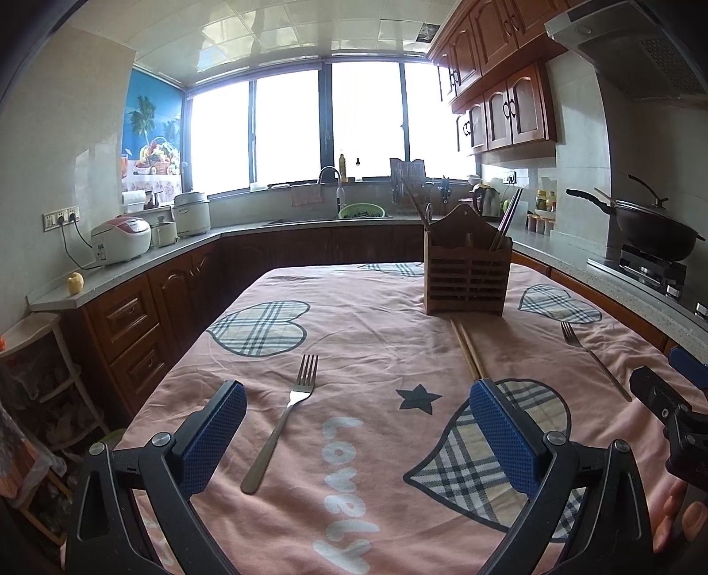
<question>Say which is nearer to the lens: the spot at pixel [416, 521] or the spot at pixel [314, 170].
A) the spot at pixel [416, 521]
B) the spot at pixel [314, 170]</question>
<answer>A</answer>
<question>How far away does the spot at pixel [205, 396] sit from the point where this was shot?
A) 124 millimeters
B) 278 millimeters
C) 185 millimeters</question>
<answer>B</answer>
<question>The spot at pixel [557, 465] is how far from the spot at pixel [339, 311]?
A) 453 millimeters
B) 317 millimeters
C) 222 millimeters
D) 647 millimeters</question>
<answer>A</answer>
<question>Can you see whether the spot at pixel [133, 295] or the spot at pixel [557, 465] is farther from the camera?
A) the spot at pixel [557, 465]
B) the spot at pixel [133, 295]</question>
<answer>B</answer>
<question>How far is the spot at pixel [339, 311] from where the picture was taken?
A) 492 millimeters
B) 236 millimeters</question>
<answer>A</answer>
